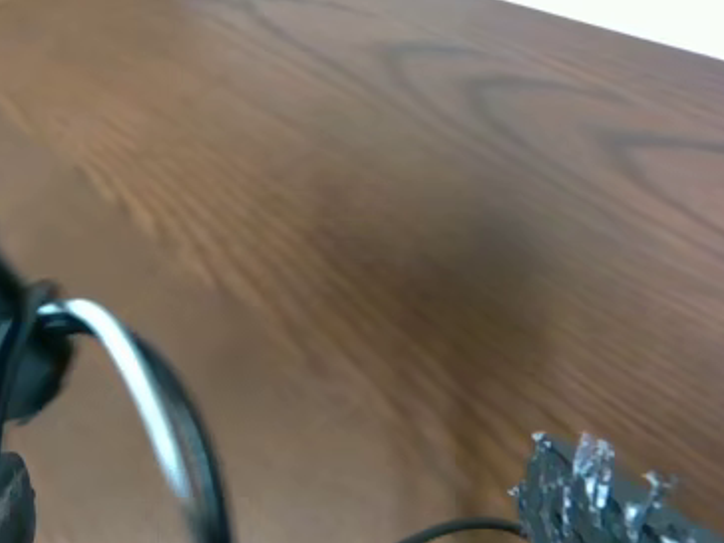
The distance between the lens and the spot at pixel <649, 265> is 0.392m.
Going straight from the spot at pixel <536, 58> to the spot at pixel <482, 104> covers 0.060m.
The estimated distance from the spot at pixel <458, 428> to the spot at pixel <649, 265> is 0.146m.
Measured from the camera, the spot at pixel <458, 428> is 0.349m away.
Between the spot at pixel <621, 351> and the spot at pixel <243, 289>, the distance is 0.223m.
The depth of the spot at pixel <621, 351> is 0.363m.
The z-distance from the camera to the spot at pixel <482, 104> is 0.492m.
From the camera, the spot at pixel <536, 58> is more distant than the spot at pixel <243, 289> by 0.089m.
